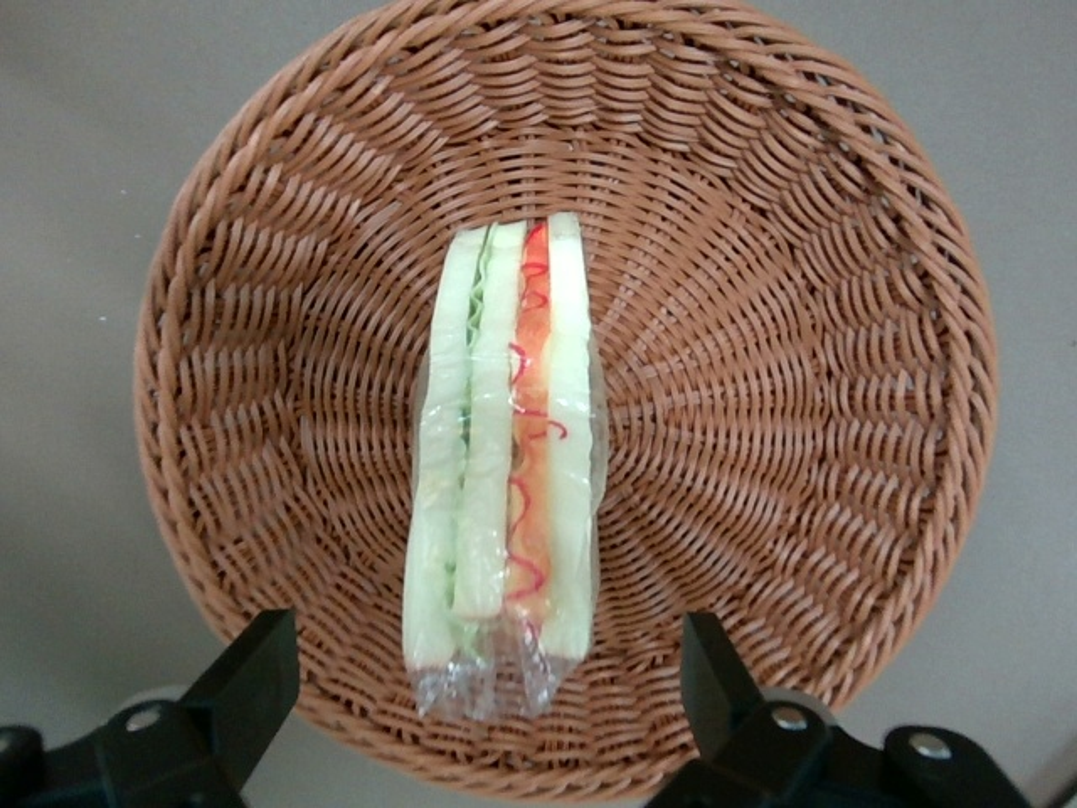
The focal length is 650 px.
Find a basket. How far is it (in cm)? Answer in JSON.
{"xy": [791, 335], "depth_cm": 25.7}
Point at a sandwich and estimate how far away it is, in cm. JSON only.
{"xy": [505, 455], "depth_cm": 18.1}
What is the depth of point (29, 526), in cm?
29.2
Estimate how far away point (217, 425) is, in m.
0.244
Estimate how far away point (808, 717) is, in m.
0.103
